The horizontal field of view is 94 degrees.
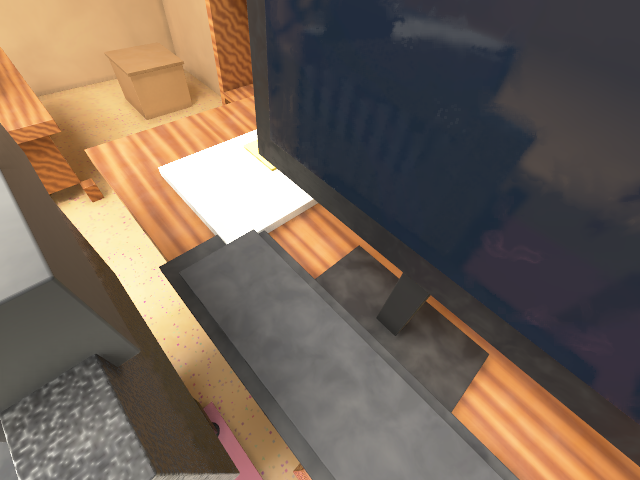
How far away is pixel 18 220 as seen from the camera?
185 mm

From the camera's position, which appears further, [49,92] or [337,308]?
[49,92]

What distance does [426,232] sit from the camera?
1.065ft

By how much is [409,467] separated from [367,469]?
0.055m

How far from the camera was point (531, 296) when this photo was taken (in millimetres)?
271

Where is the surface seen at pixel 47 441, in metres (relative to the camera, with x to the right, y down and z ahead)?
(-0.175, 0.130, 0.191)

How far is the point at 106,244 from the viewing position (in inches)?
56.51

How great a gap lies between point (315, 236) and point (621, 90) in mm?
510

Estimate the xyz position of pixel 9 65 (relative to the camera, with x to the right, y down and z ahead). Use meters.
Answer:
(-1.560, -0.877, 1.490)

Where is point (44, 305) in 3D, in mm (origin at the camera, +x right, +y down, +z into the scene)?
(-159, 38, 171)

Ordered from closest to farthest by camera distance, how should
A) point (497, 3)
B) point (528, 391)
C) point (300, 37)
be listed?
point (497, 3) → point (300, 37) → point (528, 391)

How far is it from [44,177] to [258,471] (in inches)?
62.50

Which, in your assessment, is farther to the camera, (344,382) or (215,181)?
(215,181)

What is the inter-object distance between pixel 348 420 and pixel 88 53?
298.2 cm

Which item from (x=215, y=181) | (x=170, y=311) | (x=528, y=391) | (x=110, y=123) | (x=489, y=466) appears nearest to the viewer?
(x=489, y=466)

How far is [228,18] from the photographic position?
1131 millimetres

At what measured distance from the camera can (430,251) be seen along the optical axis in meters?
0.334

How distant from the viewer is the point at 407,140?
28.4 cm

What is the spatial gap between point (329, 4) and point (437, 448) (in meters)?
0.532

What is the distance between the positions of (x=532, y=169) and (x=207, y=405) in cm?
118.8

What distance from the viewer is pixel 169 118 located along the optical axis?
213.4 cm

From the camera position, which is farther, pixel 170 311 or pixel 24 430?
pixel 170 311

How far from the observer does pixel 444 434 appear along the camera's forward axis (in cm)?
40.8
